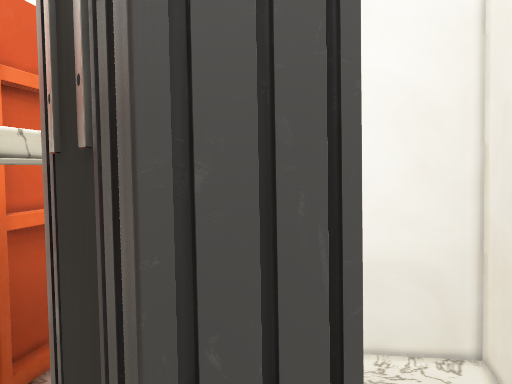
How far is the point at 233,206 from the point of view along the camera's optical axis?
0.591 feet

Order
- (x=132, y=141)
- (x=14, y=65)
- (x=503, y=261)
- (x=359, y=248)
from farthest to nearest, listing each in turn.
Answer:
(x=14, y=65) → (x=503, y=261) → (x=359, y=248) → (x=132, y=141)

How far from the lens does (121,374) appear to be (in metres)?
0.182

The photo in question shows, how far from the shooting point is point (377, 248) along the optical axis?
1.772 metres

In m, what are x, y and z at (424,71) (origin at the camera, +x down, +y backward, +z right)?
(-0.434, -1.710, 0.608)

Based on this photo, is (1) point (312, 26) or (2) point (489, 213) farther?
(2) point (489, 213)

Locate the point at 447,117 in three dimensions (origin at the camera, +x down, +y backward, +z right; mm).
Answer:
(-268, -1703, 688)

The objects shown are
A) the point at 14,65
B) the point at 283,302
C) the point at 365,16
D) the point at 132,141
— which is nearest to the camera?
the point at 132,141

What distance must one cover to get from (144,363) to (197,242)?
45mm

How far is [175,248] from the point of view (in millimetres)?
173

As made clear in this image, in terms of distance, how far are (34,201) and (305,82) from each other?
174.2cm

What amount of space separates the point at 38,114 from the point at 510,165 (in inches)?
63.58

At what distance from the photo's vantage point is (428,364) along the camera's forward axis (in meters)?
1.698

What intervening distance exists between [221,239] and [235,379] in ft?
0.181

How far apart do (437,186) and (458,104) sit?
0.301 metres

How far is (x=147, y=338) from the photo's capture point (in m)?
0.162

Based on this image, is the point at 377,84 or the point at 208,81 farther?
the point at 377,84

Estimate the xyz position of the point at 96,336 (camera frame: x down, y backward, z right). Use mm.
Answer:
(62, -202, -68)

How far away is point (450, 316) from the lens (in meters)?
1.735

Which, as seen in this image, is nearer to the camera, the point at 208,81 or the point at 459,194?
the point at 208,81

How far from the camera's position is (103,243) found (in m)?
0.188

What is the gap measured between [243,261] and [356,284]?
0.064 metres

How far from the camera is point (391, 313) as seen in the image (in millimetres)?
1774
